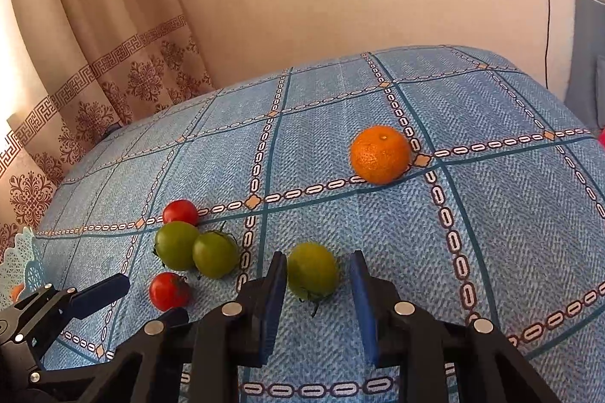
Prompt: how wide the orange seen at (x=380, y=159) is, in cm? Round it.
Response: About 4 cm, judging by the image.

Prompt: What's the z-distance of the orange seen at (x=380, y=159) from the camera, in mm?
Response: About 155 mm.

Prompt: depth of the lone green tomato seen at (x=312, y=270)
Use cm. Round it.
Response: It's 12 cm away.

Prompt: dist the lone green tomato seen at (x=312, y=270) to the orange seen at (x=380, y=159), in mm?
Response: Straight line: 79 mm.

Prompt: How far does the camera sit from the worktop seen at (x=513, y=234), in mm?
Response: About 118 mm from the camera.

